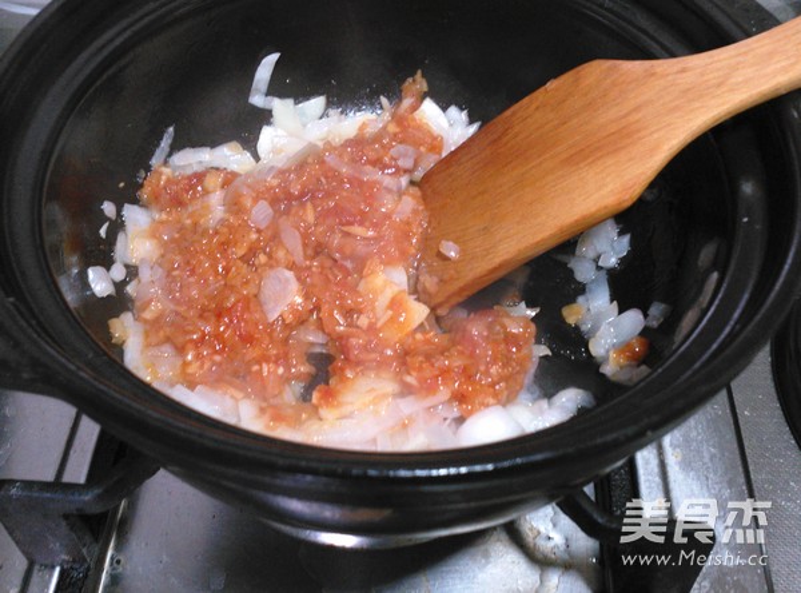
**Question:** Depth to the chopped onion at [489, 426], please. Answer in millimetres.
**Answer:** 334 millimetres

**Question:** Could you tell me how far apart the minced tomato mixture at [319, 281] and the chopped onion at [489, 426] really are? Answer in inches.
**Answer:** 3.0 inches

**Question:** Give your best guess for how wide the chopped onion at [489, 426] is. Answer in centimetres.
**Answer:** 1.0 centimetres

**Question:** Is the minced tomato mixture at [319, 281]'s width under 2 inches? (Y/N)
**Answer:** N

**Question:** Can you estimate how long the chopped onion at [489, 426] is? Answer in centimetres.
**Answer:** 1.9 centimetres

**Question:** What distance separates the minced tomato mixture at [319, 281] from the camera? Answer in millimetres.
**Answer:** 362 millimetres

